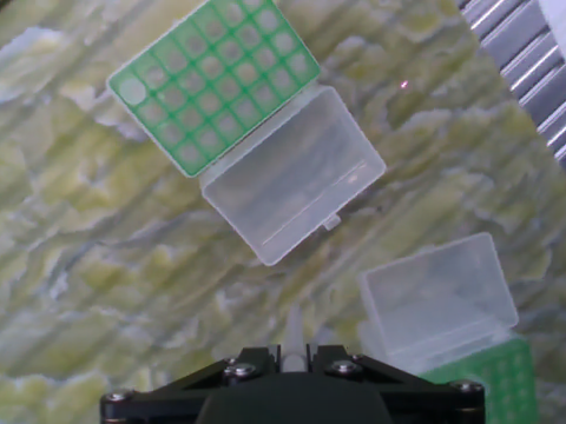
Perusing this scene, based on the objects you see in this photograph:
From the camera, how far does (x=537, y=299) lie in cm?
62.9

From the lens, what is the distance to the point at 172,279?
533 mm

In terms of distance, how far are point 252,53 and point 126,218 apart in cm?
22.2

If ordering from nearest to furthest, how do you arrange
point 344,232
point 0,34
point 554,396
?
point 0,34 < point 344,232 < point 554,396

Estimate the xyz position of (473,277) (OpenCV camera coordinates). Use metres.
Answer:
(0.194, 0.067, 0.538)

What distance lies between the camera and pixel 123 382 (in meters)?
0.55

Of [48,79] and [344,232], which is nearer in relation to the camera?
[48,79]

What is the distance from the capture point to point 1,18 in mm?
453

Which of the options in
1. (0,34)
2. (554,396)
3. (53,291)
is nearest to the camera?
(0,34)

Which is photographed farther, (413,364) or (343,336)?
(343,336)

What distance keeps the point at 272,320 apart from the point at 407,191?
0.20 metres

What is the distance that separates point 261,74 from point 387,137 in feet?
0.69

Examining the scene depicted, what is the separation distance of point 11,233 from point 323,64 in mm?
328

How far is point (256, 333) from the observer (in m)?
0.56

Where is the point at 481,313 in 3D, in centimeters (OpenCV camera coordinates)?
(19.8, 10.2, 52.8)

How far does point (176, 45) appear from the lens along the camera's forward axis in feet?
1.19

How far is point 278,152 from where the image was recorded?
1.723 ft

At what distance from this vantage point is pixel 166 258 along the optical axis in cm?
52.7

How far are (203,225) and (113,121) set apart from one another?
0.416ft

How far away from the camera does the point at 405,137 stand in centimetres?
54.9

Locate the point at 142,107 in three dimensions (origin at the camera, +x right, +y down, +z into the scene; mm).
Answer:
(-95, -71, 365)

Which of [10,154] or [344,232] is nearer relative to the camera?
[10,154]

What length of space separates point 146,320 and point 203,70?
0.28 m
